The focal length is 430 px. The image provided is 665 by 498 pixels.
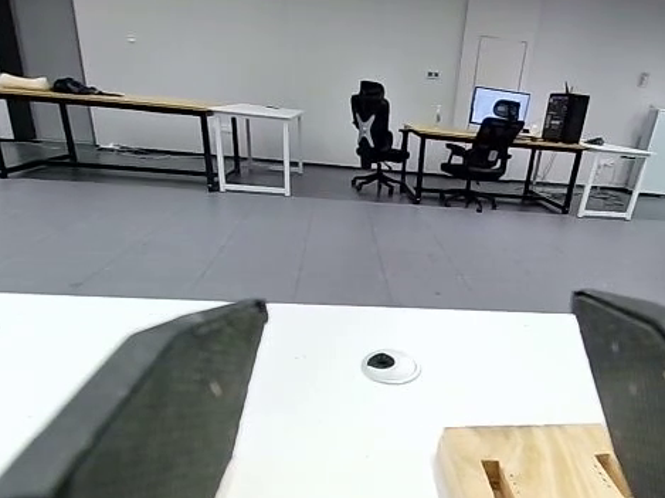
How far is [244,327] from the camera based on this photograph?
0.09m

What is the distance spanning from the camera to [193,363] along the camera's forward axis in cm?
7.2

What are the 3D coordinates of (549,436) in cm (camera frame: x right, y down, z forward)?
(15.5, 13.4, 28.0)

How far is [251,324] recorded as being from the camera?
9.5cm

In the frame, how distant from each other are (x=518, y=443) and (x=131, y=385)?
0.954 ft

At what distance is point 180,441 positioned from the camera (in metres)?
0.07

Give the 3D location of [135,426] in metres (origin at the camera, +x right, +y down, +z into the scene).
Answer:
(-0.025, 0.023, 0.058)

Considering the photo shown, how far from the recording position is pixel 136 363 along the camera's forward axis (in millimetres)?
63

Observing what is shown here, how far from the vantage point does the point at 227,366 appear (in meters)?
0.08

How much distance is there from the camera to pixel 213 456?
0.07 metres

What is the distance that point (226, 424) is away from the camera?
0.266ft

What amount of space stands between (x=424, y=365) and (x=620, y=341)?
1.271 feet

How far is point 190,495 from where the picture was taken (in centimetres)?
6.8

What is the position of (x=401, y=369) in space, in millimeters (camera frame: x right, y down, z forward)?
(72, 125, 430)
